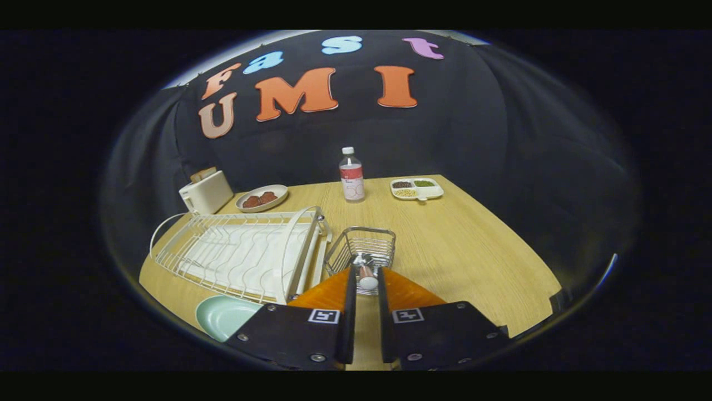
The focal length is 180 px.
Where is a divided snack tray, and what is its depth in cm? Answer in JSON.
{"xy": [416, 188], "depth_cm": 52.4}
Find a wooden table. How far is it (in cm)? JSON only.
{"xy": [461, 245], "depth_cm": 30.2}
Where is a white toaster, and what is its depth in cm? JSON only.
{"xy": [206, 192], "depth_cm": 45.2}
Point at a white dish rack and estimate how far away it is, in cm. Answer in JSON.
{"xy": [245, 253], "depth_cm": 31.7}
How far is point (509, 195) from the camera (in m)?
0.757
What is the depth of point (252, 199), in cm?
55.5
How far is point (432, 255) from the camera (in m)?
0.292
